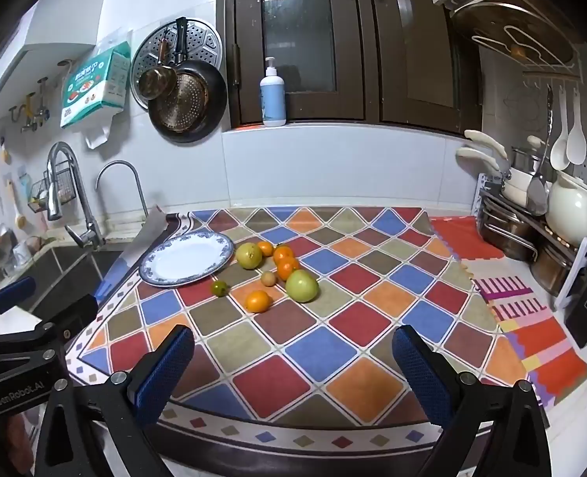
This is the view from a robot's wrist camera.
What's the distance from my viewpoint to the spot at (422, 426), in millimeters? 169
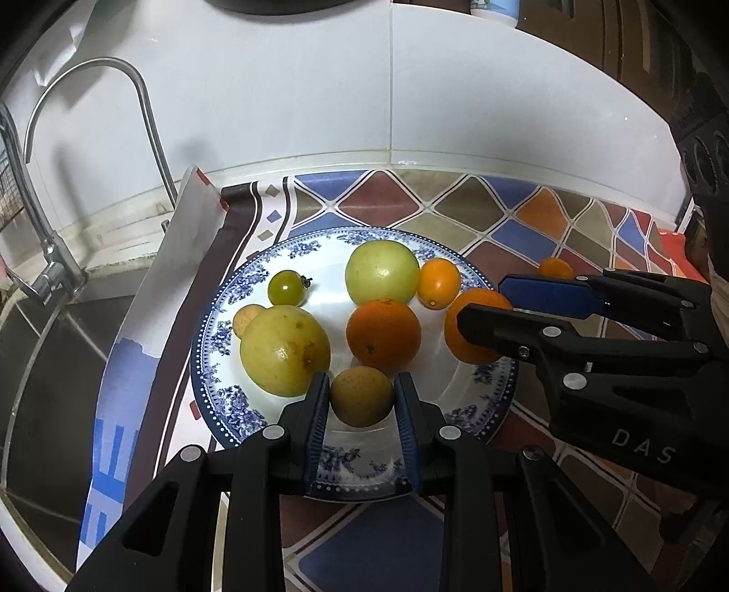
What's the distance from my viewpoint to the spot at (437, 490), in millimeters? 66
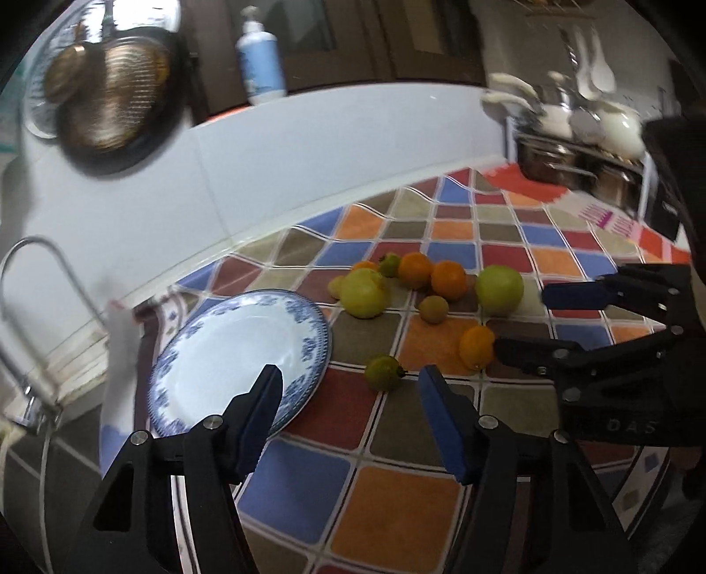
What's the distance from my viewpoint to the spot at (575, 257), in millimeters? 285
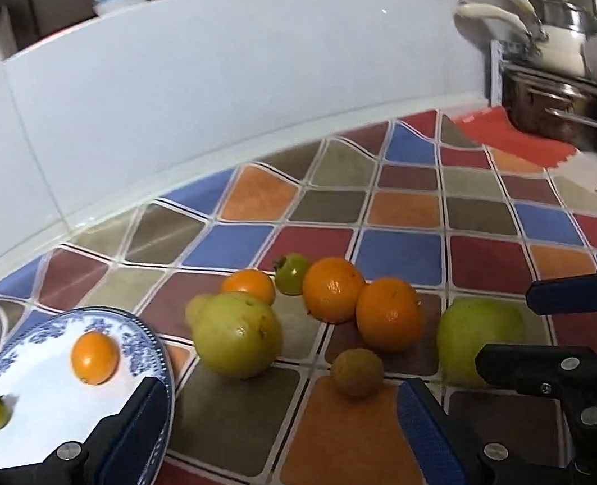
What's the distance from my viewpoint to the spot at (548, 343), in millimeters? 174
